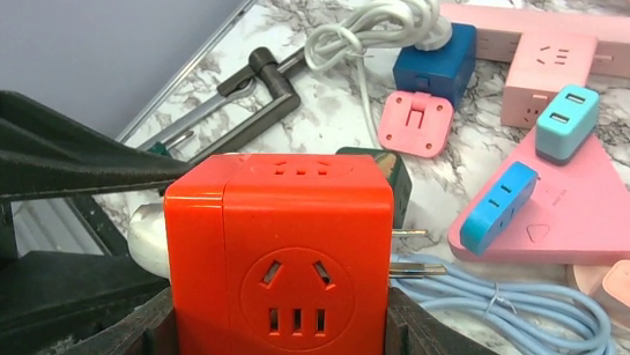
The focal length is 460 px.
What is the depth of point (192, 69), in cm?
60.0
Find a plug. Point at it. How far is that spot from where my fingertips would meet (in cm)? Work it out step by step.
Where the fingertips would meet: at (283, 298), depth ≈ 14.9 cm
Plug: at (511, 192), depth ≈ 30.0 cm
Forward = object depth − fingertip depth = 30.0 − 14.9 = 15.1 cm
Right of the fingertips ≈ 14.5 cm
Down from the fingertips ≈ -5.0 cm
Distance = √(forward² + right² + down²) = √(15.1² + 14.5² + (-5.0)²) = 21.5 cm
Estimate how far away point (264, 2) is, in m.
0.592
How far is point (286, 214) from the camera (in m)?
0.112
